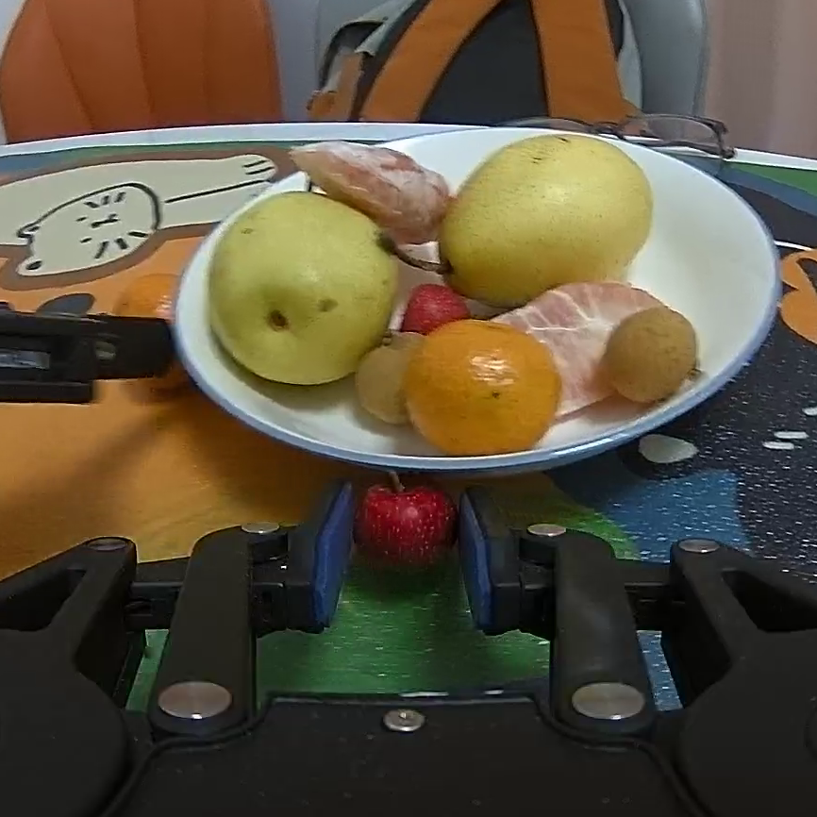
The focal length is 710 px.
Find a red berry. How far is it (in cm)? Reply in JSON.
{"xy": [427, 299], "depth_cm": 22.6}
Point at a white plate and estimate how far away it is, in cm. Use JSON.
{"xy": [710, 257], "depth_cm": 23.0}
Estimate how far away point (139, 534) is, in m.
0.20
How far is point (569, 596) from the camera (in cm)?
7.9
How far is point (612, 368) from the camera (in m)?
0.19
